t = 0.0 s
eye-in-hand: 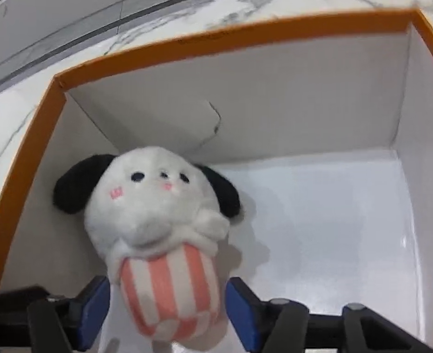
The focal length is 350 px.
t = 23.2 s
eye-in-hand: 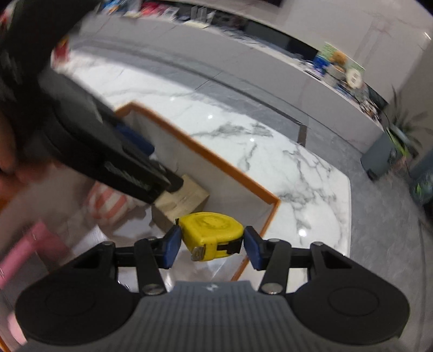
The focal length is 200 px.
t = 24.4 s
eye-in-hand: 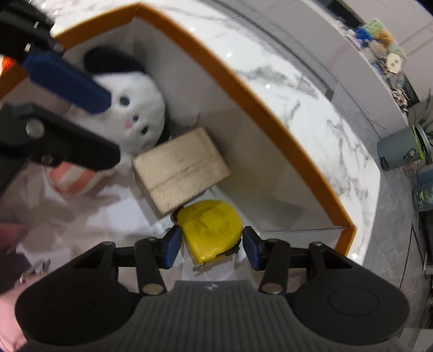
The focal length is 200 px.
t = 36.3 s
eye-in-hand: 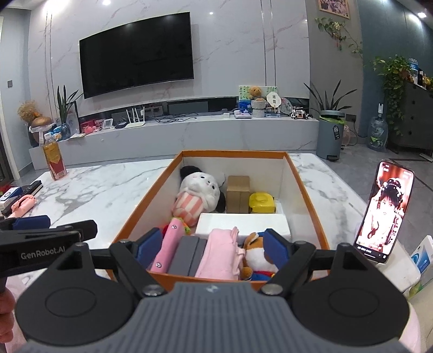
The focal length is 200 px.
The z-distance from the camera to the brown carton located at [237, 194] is 376 millimetres.
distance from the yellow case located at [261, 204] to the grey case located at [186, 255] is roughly 217 millimetres
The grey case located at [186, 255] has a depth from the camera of 224 millimetres.
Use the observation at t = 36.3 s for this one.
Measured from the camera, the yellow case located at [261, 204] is 395 millimetres away.
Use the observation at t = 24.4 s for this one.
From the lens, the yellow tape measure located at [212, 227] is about 141 millimetres away.
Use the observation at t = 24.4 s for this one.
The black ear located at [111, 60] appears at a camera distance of 116 millimetres.
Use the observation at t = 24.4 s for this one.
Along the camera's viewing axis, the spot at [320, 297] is 48 millimetres out.
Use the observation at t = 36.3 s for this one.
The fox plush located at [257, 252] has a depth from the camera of 240 millimetres.
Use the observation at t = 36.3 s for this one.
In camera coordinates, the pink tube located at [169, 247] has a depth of 233 millimetres.
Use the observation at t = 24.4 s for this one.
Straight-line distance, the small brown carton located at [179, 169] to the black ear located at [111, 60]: 98 millimetres.
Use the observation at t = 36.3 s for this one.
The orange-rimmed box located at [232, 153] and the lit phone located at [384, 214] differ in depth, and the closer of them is the lit phone.
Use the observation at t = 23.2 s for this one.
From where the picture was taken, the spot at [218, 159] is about 214 millimetres away.
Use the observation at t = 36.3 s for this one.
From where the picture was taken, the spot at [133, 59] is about 1597 millimetres away.
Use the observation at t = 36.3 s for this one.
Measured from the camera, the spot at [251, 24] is 1509 millimetres away.
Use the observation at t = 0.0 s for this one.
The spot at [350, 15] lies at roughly 150 millimetres from the camera.
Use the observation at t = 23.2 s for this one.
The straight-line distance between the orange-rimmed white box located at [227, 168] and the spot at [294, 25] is 1694 millimetres.
